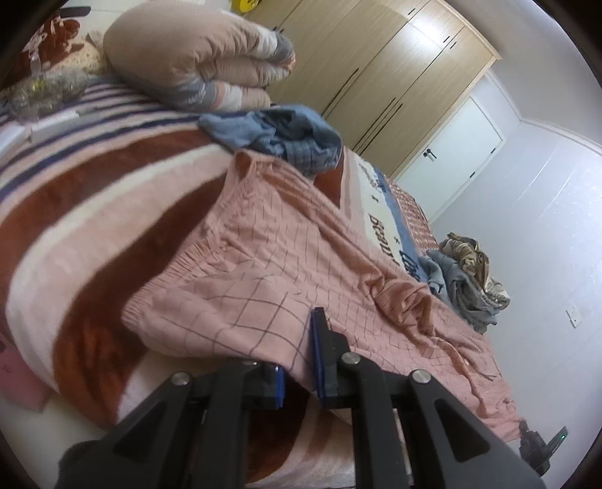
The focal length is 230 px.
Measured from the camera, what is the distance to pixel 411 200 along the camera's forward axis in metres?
1.231

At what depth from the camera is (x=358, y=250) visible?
32.0 cm

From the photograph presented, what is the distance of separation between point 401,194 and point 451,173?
191.6cm

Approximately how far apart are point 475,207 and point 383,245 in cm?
251.7

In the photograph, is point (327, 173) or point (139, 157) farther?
point (327, 173)

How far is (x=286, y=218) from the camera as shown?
0.306 metres

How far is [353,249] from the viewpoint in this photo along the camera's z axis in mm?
317

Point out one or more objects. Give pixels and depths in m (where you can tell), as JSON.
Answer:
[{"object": "bed", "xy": [94, 226]}, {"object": "pink checked pants", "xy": [301, 263], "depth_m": 0.260}, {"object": "blue garment", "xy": [286, 139], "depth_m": 0.445}]

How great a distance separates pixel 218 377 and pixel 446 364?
361 millimetres

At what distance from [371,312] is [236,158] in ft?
0.936

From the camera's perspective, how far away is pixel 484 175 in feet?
6.827

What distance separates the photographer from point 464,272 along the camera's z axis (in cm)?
43.3

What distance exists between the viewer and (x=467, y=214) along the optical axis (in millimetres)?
2180

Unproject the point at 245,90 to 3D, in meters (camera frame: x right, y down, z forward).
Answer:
(-0.189, -0.564, 0.636)

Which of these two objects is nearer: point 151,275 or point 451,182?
point 151,275

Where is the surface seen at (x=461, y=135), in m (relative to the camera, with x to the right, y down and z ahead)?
(1.949, -1.435, 2.001)

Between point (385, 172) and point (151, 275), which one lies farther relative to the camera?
point (385, 172)

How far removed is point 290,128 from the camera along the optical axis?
1.414 feet
